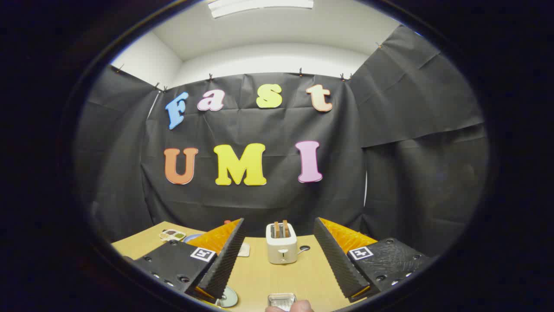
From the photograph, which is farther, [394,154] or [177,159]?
[177,159]

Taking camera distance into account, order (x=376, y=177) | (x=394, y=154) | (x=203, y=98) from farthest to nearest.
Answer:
(x=203, y=98)
(x=376, y=177)
(x=394, y=154)

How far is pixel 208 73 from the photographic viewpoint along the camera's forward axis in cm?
88.8

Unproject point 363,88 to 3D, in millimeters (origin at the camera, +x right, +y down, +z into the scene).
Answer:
(627, -620, 785)

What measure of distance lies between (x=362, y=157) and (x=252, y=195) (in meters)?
0.788

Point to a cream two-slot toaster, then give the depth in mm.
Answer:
(281, 243), 418 mm

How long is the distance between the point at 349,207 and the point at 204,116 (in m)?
1.239

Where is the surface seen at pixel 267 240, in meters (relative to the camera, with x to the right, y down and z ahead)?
(-0.053, 0.357, 0.447)

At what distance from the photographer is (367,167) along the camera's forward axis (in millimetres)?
833

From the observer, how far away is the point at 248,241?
25.35 inches

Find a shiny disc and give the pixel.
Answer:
(229, 298)

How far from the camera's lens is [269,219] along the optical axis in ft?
2.656

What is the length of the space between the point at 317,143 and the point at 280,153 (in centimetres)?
24.7

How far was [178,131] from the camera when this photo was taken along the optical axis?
802 mm

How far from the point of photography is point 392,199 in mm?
573

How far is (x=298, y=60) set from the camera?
3.171 ft

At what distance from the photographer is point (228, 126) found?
847 mm

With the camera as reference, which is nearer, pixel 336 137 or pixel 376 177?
pixel 376 177

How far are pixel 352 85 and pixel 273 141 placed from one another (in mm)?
882

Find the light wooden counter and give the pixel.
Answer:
(264,277)
